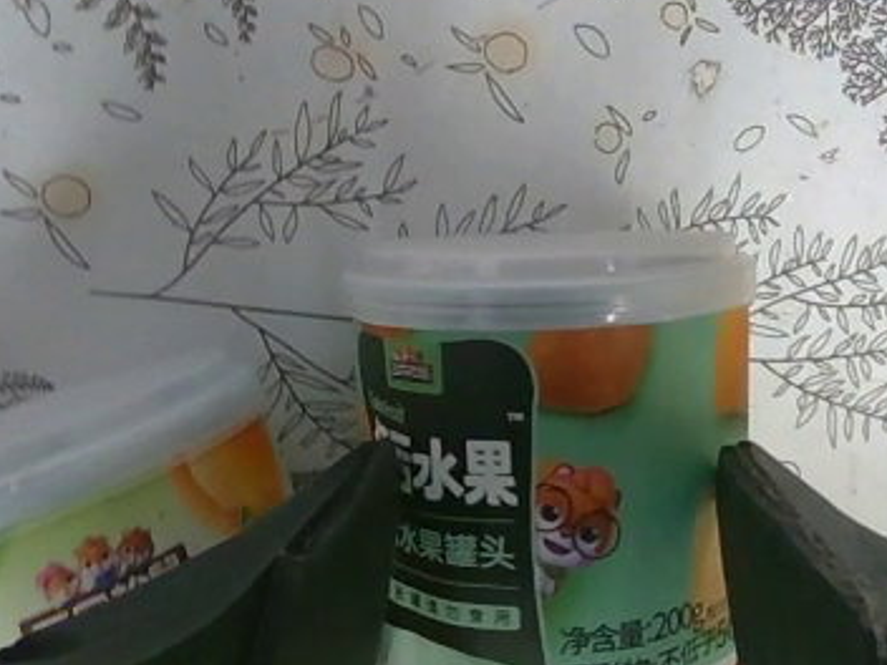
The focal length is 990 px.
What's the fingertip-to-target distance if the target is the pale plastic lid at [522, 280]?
0.033 m
